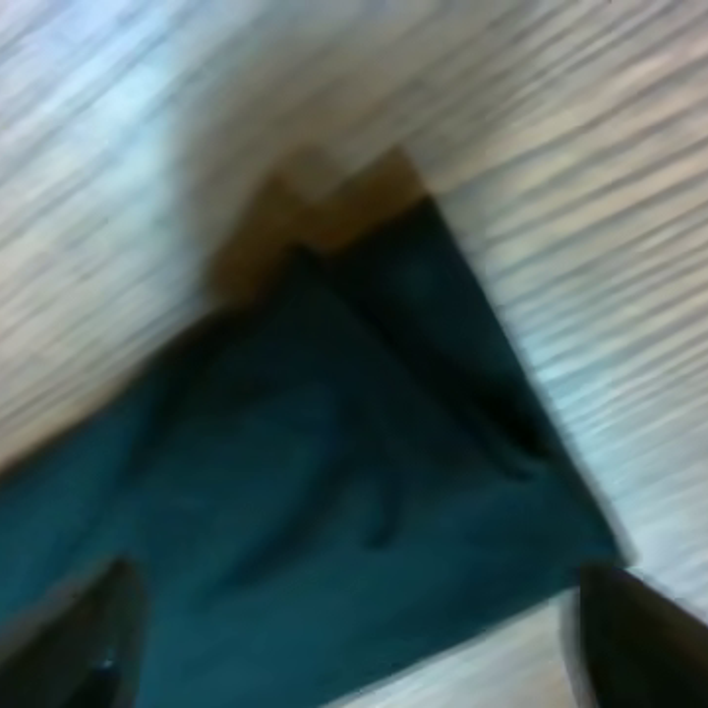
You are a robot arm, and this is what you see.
Input: If the gripper were to line up with the black fabric @ 323,474, would it shift left or right?
Output: Left
Input: Would a 5 inches advance of the TCP along its approach vector fall short of the black fabric @ 323,474?
Output: Nope
